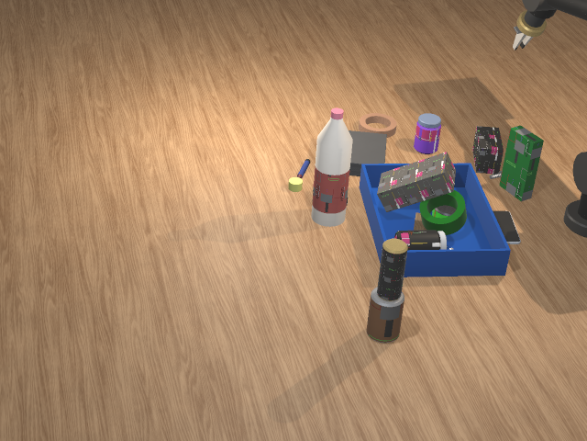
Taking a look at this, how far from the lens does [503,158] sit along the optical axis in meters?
2.985

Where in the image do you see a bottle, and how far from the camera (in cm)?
[332, 172], 256.1 cm

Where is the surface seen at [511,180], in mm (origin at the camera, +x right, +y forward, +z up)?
(591, 2811, 108)

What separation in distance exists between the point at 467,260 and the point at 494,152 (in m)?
0.501

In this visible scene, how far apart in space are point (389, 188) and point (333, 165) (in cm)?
16.1

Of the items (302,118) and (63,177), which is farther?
(302,118)

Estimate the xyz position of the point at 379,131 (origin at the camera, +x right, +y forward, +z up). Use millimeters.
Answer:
(251, 3029, 259)

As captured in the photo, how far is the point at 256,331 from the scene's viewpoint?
90.61 inches

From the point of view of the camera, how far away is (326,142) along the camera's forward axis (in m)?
2.525

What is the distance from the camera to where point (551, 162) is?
2.983m

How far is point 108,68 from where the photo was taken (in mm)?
3324

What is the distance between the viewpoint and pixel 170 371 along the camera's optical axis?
218.0 cm

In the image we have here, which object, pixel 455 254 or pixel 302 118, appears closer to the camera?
pixel 455 254

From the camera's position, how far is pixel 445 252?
246.2cm

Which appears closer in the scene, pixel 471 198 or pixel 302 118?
pixel 471 198

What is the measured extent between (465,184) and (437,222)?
1.037 ft

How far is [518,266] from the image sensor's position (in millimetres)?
2553

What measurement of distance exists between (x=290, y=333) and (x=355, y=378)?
19.7 cm
